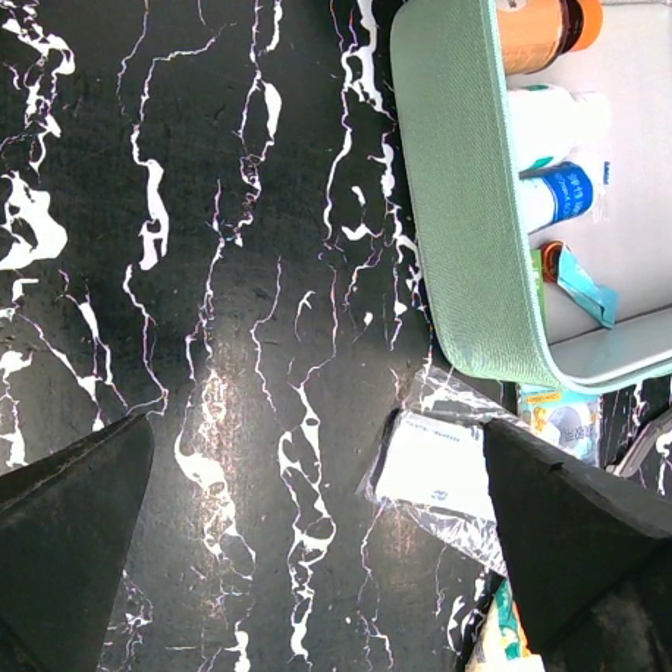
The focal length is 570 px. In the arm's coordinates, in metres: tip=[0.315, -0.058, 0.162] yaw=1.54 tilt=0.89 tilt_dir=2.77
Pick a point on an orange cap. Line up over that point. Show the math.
Orange cap: at (590, 25)
Spot straight below the gripper: (199, 379)
Gap right in the image ≈ 0.204 m
Gap up in the image ≈ 0.197 m
Image right, in the arm's axes = (cos(yaw), sin(yaw)) = (cos(1.54), sin(1.54)) = (0.031, 1.000)
Image up, in the arm's axes = (-sin(yaw), cos(yaw)) = (-1.000, 0.031)
Move = gap right × image right + gap up × image up = 0.204 × (0.031, 1.000) + 0.197 × (-1.000, 0.031) = (-0.191, 0.210) m
Goal = tip + move = (0.315, -0.058) + (-0.191, 0.210) = (0.124, 0.152) m
Length of the move = √((-0.191)² + 0.210²) = 0.284 m
Lined up already (within 0.02 m)? 0.284 ≥ 0.02, so no
